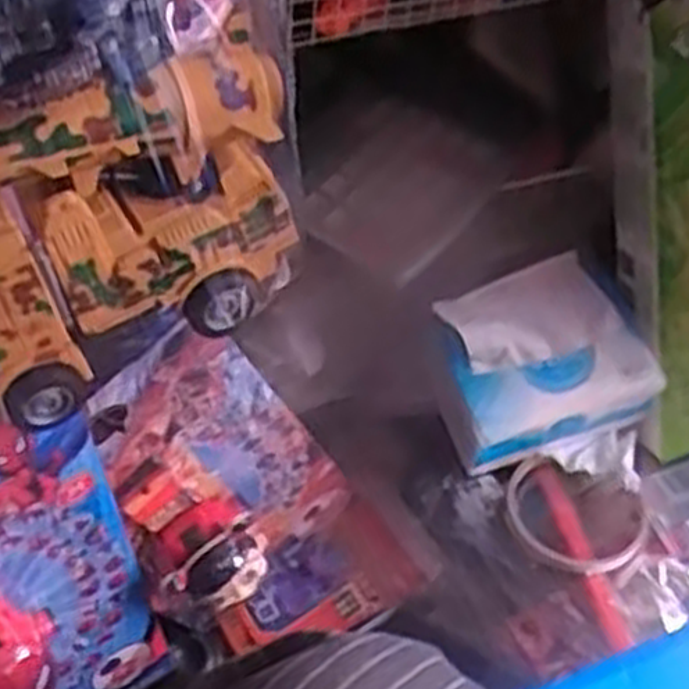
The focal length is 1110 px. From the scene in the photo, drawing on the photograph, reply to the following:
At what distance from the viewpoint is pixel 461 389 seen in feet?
2.10

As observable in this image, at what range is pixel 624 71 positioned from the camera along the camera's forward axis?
59.7cm

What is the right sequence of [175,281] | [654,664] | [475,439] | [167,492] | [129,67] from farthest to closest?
[475,439] > [167,492] > [654,664] > [175,281] > [129,67]

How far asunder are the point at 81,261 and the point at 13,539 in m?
0.17

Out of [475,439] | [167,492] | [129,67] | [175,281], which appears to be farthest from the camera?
[475,439]

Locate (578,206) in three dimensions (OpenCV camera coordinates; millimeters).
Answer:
(147, -87, 710)

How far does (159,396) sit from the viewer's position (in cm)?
51.0

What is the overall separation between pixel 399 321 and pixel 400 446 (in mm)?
104

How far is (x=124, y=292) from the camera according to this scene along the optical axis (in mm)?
394

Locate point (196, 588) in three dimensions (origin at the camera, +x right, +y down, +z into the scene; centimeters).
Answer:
(-7.7, 12.7, 57.0)

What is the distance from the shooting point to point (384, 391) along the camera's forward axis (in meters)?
0.72

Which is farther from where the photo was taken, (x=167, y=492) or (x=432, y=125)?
(x=432, y=125)

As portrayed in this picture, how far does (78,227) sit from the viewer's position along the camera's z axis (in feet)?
1.22

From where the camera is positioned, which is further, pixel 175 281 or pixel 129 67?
pixel 175 281

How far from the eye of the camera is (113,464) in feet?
1.71

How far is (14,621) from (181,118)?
0.26m

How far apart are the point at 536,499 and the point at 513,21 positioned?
283 mm

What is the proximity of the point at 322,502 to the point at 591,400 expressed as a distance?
0.17 metres

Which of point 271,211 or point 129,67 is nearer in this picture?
point 129,67

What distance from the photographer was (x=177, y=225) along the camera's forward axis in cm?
39.5

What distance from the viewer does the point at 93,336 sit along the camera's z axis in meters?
0.40

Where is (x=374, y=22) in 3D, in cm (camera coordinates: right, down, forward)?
(1.5, -16.1, 56.1)

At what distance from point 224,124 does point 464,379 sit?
0.967 feet
